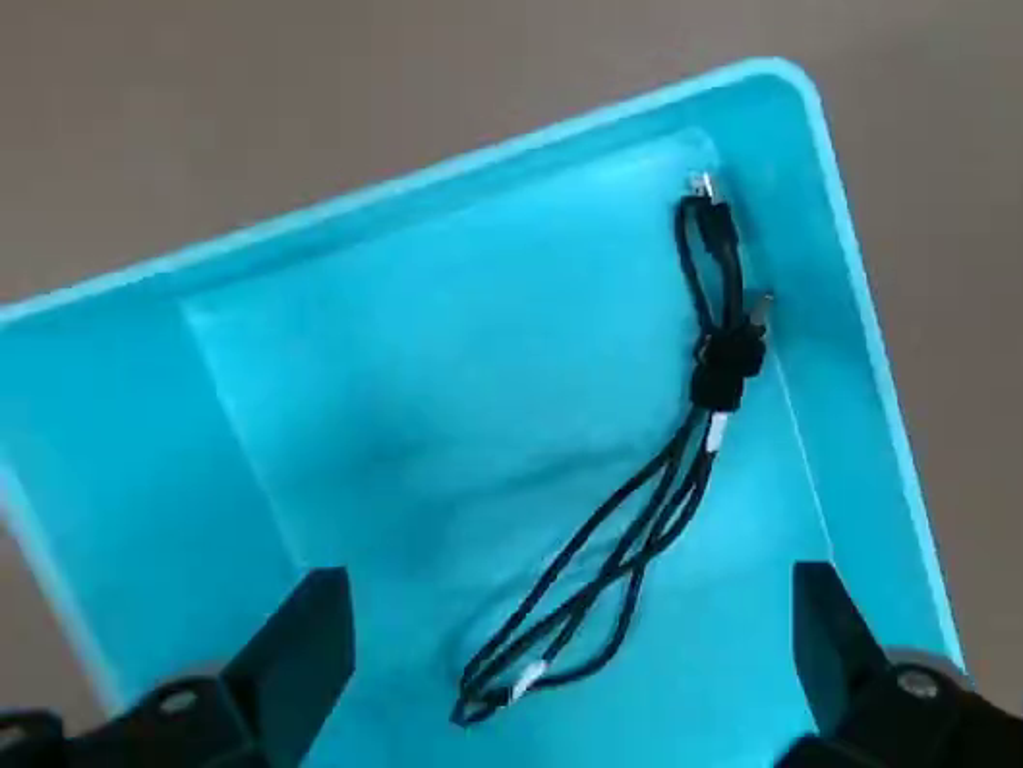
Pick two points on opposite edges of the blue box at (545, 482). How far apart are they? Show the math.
Real size ≈ 24.6 cm
Edge pixels: (73, 640), (888, 369)
Apparent size = sqrt((888 - 73)^2 + (640 - 369)^2) = 859 px
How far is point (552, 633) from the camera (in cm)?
33.1
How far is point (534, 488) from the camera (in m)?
0.325
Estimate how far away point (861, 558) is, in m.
0.300
